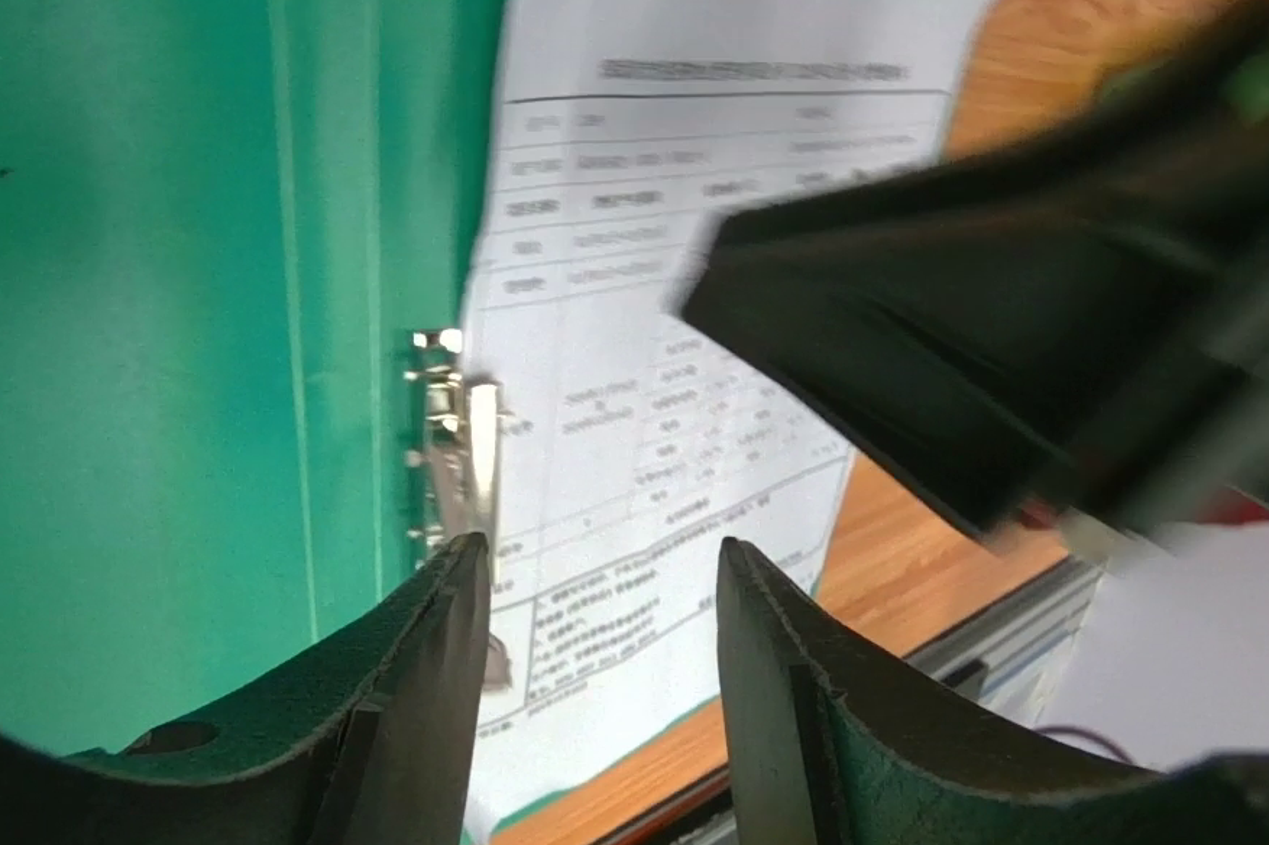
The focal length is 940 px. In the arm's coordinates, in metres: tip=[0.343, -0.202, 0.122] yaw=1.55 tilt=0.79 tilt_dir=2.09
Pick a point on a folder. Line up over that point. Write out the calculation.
Folder: pixel (75, 162)
Going straight down, the gripper lands at: (304, 351)
Gap right in the image ≈ -0.039 m
Gap up in the image ≈ 0.049 m
Image right, in the arm's axes = (cos(yaw), sin(yaw)) = (cos(1.55), sin(1.55)) = (0.021, 1.000)
Image up, in the arm's axes = (-sin(yaw), cos(yaw)) = (-1.000, 0.021)
Move = gap right * image right + gap up * image up = -0.039 * (0.021, 1.000) + 0.049 * (-1.000, 0.021) = (-0.050, -0.038) m
Target = tip + move = (0.343, -0.202) + (-0.050, -0.038) = (0.293, -0.240) m
Length of the move = sqrt((-0.050)^2 + (-0.038)^2) = 0.063 m
Lined up already (within 0.02 m)? 0.063 >= 0.02, so no
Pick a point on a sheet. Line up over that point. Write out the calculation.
Sheet: pixel (731, 73)
Going straight down, the gripper lands at: (304, 351)
Gap right in the image ≈ 0.138 m
Gap up in the image ≈ 0.051 m
Image right, in the arm's axes = (cos(yaw), sin(yaw)) = (cos(1.55), sin(1.55)) = (0.021, 1.000)
Image up, in the arm's axes = (-sin(yaw), cos(yaw)) = (-1.000, 0.021)
Move = gap right * image right + gap up * image up = 0.138 * (0.021, 1.000) + 0.051 * (-1.000, 0.021) = (-0.048, 0.139) m
Target = tip + move = (0.343, -0.202) + (-0.048, 0.139) = (0.295, -0.063) m
Length of the move = sqrt((-0.048)^2 + 0.139^2) = 0.147 m
Lined up already (within 0.02 m)? 0.147 >= 0.02, so no
